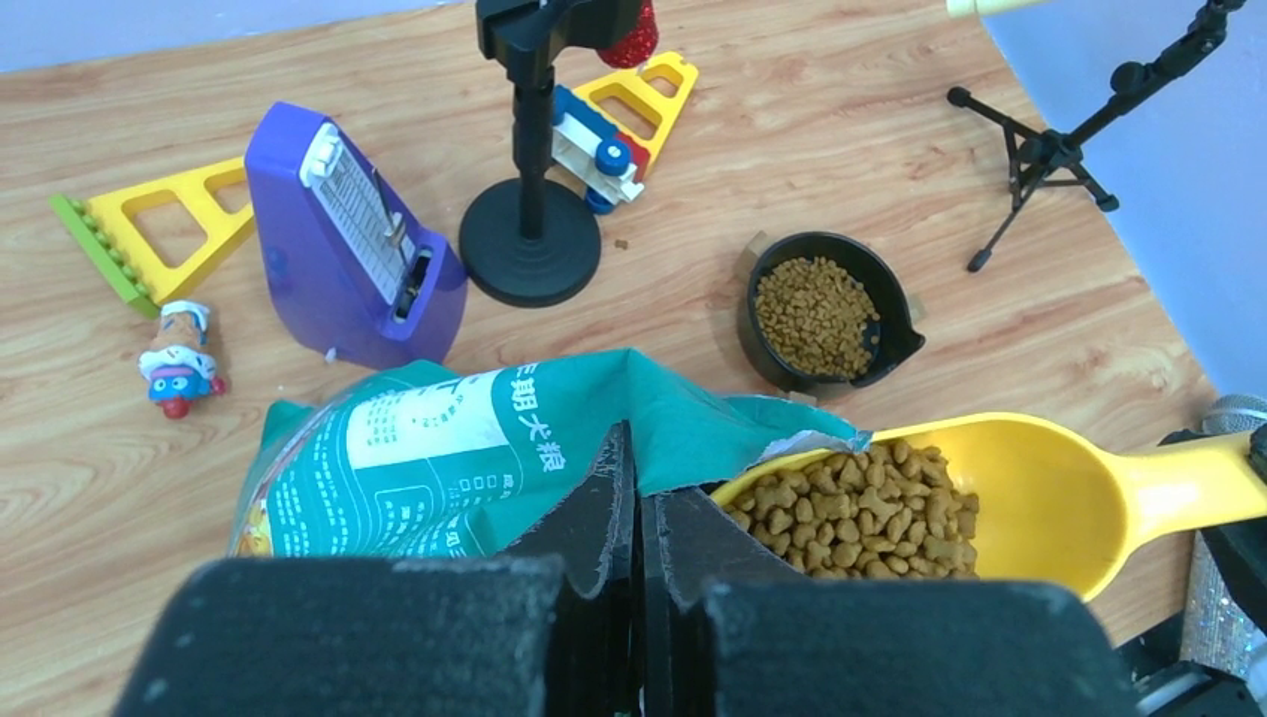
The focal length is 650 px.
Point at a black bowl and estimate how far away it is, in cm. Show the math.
Position in the image: (807, 245)
Endpoints: (744, 352), (895, 277)
Size in the image = √((895 - 744)² + (352 - 277)²) = 169 px
Physical size ≈ 13.2 cm
Depth = focal length · physical size / size in the image = 650 · 13.2 / 169 = 50.8 cm
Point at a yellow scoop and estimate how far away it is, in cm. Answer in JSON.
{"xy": [1079, 504], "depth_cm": 18.0}
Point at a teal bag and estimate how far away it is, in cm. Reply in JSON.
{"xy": [420, 469], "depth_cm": 18.2}
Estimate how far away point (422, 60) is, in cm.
55.0
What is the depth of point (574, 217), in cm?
51.0
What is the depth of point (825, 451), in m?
0.176
